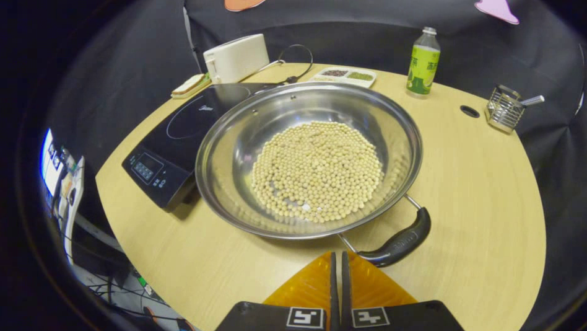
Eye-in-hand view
Question: From the camera, how far is the wide steel pot near <235, 135>? Say it as you would aloud.
Answer: Twenty-nine centimetres

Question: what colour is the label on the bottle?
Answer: green and yellow

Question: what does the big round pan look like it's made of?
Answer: it looks like it's made of shiny metal, probably stainless steel.

Question: Point <413, 260> closer than the small divided dish near <343, 76>?
Answer: Yes

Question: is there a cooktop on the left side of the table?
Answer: yes, a black one

Question: From the camera, how far is the green bottle near <423, 63>? Say it as you would aloud.
Answer: Thirty-one centimetres

